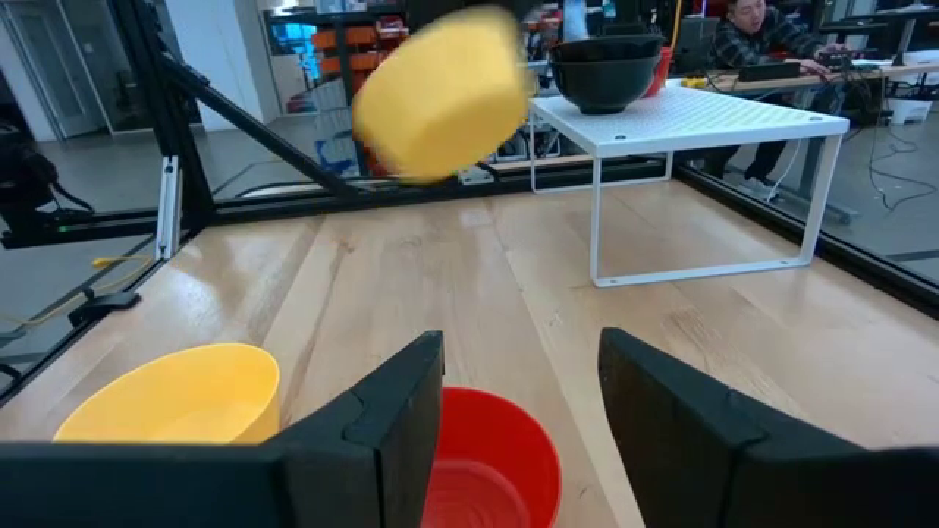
Question: how far the red bowl @ (496, 464) from gripper fingers
A: 102 millimetres B: 180 millimetres C: 552 millimetres D: 315 millimetres
Answer: B

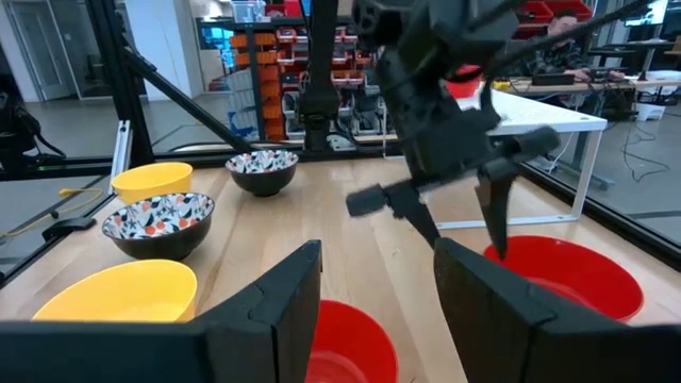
Question: how far the red bowl @ (559, 265) from gripper fingers
A: 449 millimetres B: 307 millimetres
Answer: B

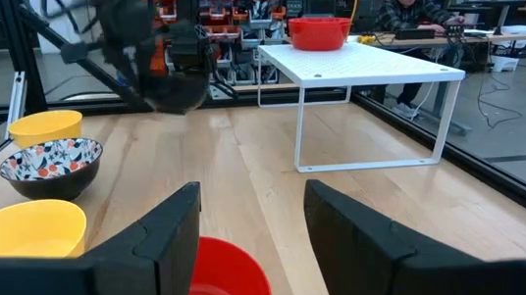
Question: how far the speckled mini bowl @ (62, 158) from gripper fingers
A: 411 millimetres B: 238 millimetres
Answer: A

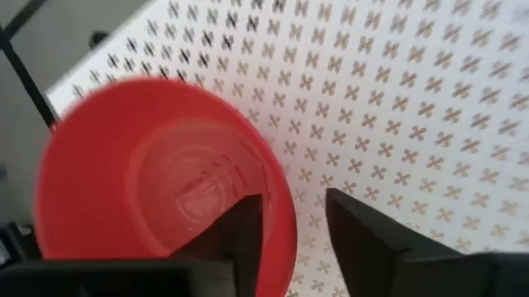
Question: how far the red bowl @ (157, 155) from gripper fingers
A: 79 millimetres B: 49 millimetres
Answer: A

